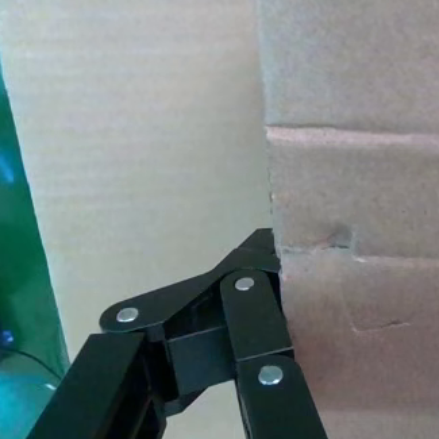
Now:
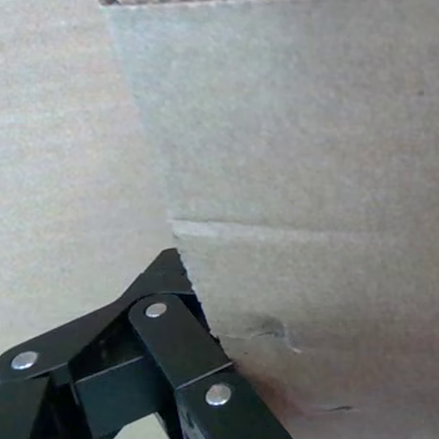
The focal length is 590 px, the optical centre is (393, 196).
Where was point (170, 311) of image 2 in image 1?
on the gripper
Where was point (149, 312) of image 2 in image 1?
on the gripper
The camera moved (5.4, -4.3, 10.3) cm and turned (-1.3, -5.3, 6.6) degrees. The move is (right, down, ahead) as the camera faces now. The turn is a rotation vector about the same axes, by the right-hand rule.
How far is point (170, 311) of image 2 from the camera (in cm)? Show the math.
Same point in image 1: it moves with the camera, so can't triangulate
Estimated depth ≈ 11.6 cm
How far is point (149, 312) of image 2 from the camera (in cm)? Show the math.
Same point in image 1: it moves with the camera, so can't triangulate
Estimated depth ≈ 11.5 cm
